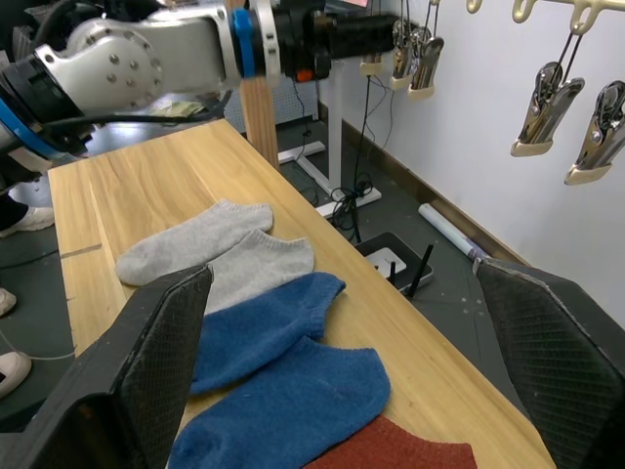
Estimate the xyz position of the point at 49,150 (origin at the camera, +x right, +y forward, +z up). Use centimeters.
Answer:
(-18.7, 27.0, 5.5)

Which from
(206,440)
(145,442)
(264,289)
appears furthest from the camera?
(264,289)

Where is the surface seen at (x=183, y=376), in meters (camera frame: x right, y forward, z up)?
(-0.028, 0.081, -0.032)

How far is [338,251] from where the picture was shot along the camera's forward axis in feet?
1.445

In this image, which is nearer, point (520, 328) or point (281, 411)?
point (520, 328)

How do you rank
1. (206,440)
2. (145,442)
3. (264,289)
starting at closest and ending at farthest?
(145,442), (206,440), (264,289)

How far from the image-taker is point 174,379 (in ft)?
0.250

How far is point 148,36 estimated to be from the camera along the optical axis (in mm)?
262

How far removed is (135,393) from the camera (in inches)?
2.42

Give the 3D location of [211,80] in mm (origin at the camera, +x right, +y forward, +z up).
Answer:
(-79, 304, 118)

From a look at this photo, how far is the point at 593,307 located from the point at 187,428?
299 mm

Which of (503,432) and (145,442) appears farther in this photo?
(503,432)

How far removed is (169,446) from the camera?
0.075 meters

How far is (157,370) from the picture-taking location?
0.069m

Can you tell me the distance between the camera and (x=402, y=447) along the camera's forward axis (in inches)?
10.83

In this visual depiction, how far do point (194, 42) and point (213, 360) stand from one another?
0.259m

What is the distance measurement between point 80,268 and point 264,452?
1.081 ft

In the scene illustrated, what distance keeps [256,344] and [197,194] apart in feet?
0.943

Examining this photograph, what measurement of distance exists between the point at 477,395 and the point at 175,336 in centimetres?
30.1

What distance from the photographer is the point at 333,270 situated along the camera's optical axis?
1.376 ft

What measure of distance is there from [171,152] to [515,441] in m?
0.622

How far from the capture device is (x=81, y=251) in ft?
1.581

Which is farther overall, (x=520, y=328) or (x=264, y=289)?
(x=264, y=289)
